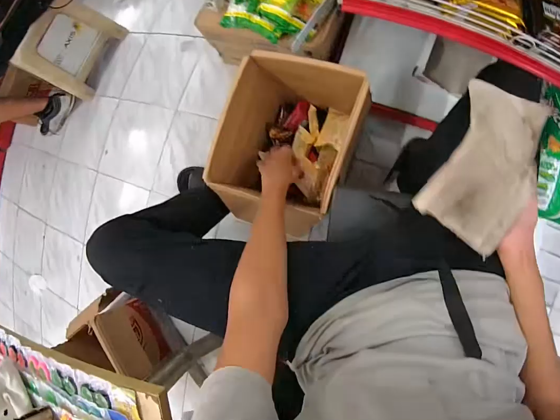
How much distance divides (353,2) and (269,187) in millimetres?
374

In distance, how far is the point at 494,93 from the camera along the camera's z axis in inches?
13.96

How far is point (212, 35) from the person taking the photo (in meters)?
0.85

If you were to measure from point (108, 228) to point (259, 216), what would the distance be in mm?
316

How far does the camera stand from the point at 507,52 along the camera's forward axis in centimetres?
43.6

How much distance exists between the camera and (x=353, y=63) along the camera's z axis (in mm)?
871

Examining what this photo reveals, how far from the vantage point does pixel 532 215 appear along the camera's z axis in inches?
14.13

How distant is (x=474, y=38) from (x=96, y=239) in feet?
2.58

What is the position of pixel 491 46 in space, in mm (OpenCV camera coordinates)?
(360, -314, 440)

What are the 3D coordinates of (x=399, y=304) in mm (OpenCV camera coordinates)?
(153, 122, 388)

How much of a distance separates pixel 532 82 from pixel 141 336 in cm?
127.1

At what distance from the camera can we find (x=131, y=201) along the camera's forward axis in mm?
1181

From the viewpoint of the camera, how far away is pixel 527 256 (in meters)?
0.37

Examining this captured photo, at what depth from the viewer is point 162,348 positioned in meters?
0.96

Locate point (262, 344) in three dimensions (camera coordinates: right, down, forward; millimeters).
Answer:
(-24, 156, 357)

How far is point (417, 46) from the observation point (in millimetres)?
793

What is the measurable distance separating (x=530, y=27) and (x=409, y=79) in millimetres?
459

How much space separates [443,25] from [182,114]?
0.93 m
